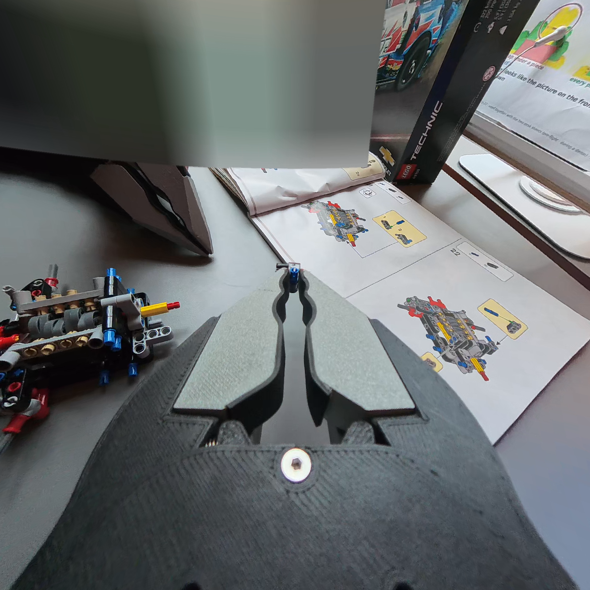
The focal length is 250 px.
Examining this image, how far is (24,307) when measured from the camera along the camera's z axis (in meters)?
0.15

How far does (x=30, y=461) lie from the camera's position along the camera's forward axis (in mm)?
133

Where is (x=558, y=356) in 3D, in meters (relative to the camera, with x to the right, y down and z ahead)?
(0.206, 0.048, 0.194)

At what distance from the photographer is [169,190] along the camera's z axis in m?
0.20

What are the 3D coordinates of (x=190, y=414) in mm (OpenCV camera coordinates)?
(-27, 31, 64)

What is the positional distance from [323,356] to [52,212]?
1.020ft

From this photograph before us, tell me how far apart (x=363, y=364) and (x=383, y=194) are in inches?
11.02

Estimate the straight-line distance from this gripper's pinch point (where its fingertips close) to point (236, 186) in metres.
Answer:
0.16

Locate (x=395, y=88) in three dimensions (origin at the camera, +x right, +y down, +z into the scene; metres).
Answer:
(0.120, -0.248, 0.296)

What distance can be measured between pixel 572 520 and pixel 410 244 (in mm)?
216

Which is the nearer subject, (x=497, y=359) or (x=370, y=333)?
(x=370, y=333)

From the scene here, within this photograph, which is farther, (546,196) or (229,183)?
(546,196)

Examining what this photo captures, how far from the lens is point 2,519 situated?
119mm

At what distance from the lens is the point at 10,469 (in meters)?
0.13

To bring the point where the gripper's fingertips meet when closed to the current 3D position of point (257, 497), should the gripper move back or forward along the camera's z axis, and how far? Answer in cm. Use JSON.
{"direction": "back", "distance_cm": 10.8}

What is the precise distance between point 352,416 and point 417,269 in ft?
0.68

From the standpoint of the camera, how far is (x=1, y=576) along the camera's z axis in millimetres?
109

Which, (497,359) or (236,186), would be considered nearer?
(497,359)

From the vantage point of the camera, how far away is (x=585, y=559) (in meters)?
0.13

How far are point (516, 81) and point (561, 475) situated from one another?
36.9cm

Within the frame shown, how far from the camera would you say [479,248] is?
0.26 meters

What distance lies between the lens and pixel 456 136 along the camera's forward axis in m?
0.29

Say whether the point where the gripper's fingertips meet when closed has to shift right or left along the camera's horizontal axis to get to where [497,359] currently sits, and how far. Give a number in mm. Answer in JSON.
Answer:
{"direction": "right", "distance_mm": 155}

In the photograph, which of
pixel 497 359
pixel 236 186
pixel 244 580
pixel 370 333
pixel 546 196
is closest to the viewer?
pixel 244 580

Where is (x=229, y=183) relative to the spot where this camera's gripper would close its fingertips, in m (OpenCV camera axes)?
(-0.071, -0.108, 0.118)

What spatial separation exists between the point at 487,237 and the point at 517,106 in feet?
0.46

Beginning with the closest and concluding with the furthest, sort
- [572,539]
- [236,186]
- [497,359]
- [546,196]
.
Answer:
1. [572,539]
2. [497,359]
3. [236,186]
4. [546,196]
